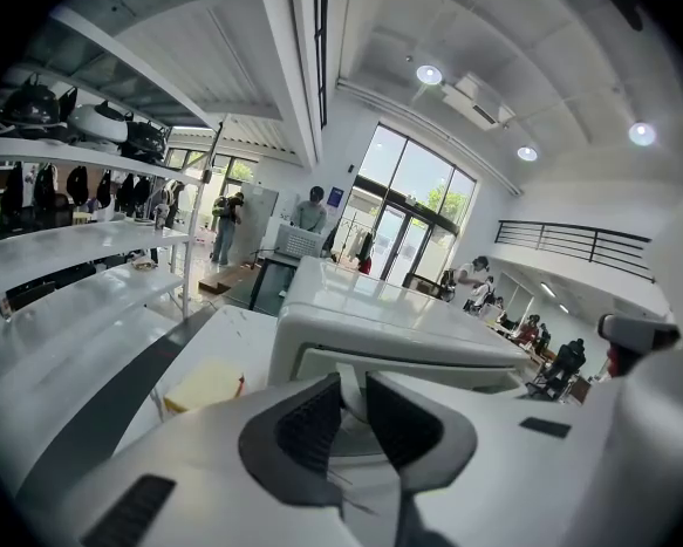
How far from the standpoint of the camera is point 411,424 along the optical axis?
0.06 metres

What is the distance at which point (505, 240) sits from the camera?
4240mm

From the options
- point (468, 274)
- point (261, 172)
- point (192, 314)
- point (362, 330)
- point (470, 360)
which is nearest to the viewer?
point (362, 330)

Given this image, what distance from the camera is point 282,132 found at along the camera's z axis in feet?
9.90

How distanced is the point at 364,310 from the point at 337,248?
4.61 meters

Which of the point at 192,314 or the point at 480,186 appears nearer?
the point at 192,314

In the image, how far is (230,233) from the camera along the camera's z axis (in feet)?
11.67

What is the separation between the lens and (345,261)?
4673 millimetres

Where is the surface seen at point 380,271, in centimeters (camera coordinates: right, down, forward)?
(114.8, -7.5, 516.4)

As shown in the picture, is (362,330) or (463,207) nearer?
(362,330)

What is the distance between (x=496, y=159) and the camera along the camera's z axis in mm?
3817

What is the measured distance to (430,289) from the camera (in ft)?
6.55

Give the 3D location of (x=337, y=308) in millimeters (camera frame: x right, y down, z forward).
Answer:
(-3, 31, 153)

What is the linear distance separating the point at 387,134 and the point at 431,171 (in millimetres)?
1700

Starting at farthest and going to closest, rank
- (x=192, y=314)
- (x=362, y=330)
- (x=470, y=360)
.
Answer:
(x=192, y=314) → (x=470, y=360) → (x=362, y=330)

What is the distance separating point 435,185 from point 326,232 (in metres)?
3.56

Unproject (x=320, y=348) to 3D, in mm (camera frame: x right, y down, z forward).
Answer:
(-16, 54, 120)

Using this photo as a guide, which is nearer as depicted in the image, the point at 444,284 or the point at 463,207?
the point at 444,284

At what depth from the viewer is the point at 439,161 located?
4.46 meters

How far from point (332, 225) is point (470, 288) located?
3.43 m

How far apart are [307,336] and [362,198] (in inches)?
196.79

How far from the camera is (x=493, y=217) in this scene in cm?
449.3

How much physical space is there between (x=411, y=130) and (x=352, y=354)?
6077 millimetres
